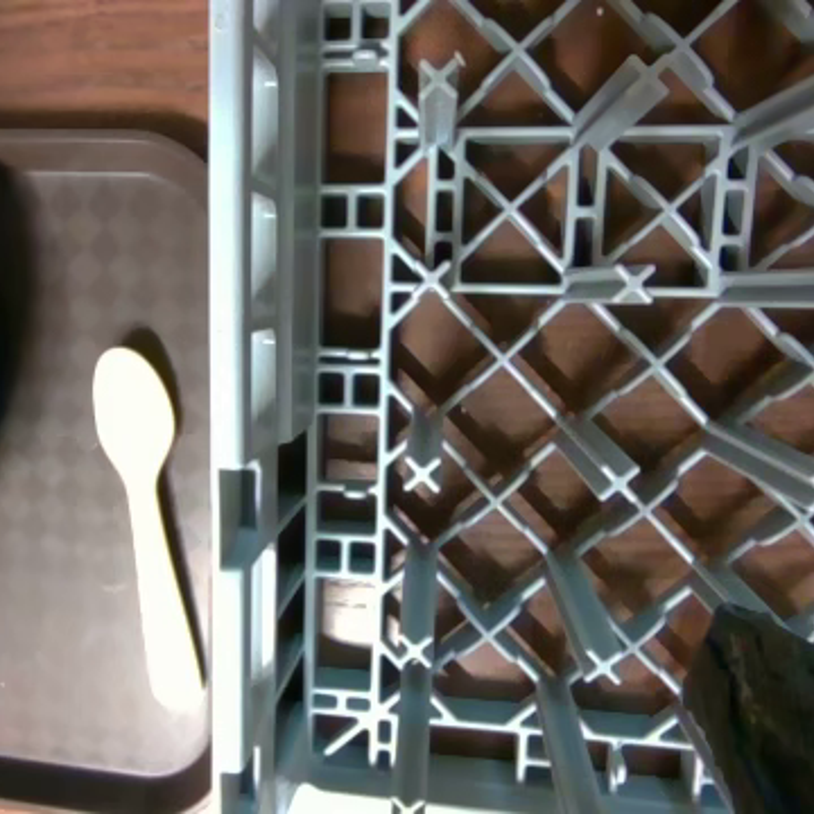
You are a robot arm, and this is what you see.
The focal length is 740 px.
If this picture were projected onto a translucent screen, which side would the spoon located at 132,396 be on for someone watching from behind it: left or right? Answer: Right.
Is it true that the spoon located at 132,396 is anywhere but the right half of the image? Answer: Yes.
